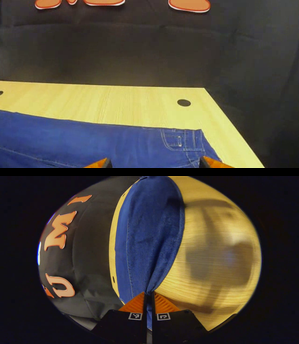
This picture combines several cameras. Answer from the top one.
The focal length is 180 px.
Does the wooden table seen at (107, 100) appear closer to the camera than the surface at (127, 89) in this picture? Yep.
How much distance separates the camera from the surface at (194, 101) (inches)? 25.0in.
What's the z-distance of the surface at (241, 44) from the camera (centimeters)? 62.6cm.
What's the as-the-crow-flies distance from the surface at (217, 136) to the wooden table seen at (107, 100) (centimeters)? 38.4cm.
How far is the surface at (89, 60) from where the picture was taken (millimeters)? 592mm.
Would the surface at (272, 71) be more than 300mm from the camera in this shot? Yep.
